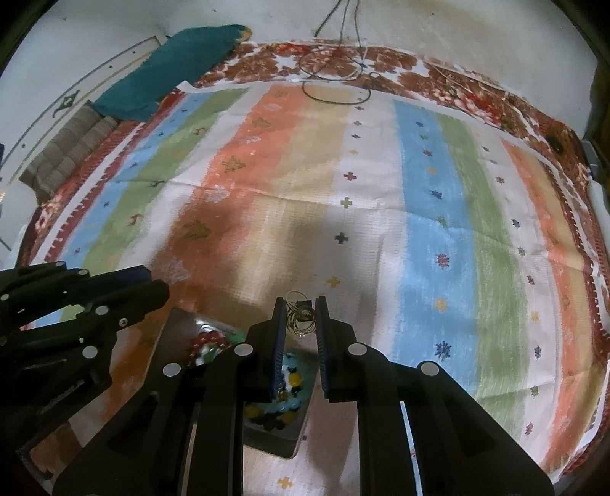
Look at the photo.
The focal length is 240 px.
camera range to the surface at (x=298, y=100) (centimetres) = 46.2
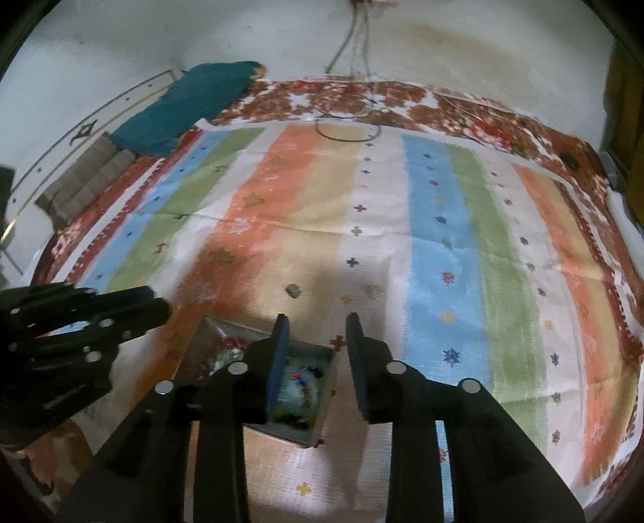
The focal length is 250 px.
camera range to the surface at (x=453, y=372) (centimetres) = 23.4
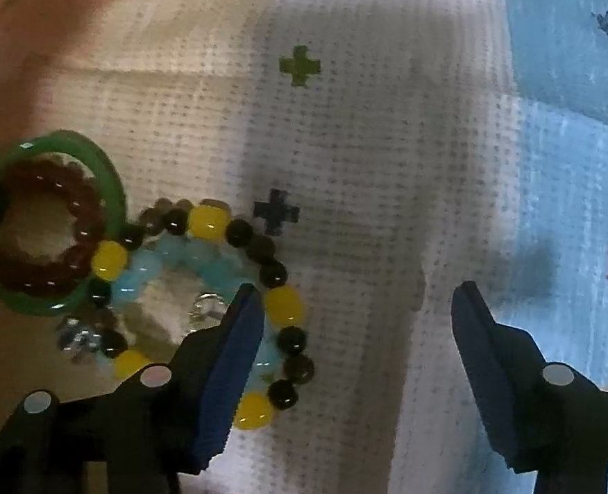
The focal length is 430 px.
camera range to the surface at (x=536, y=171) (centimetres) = 13.6
